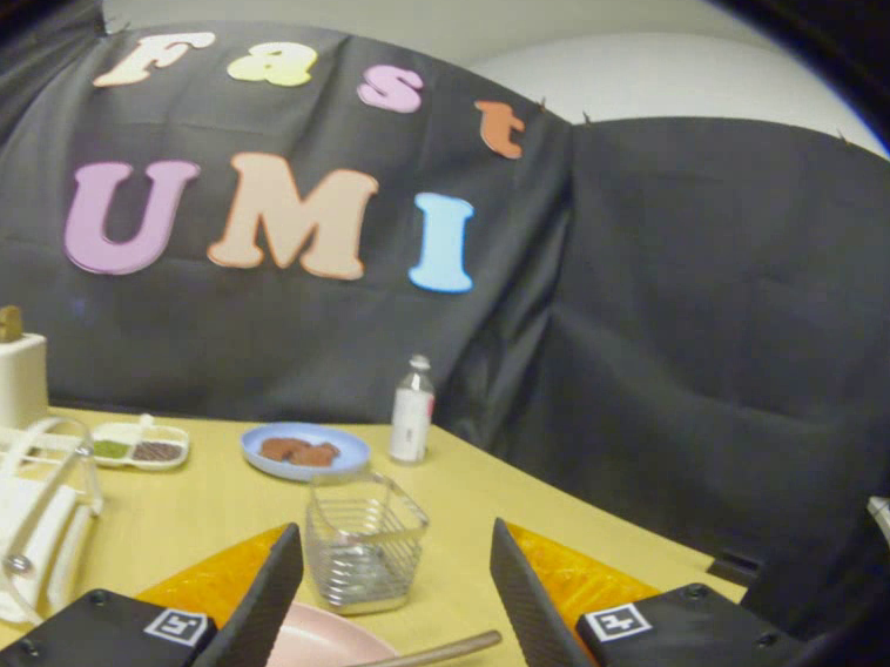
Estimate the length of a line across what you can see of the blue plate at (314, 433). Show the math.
Physical size ≈ 21.1 cm
Edge pixels: (241, 448), (369, 455)
Apparent size = √((369 - 241)² + (455 - 448)²) = 128 px
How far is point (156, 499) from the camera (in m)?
0.36
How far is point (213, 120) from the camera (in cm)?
61.9
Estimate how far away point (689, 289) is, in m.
0.81
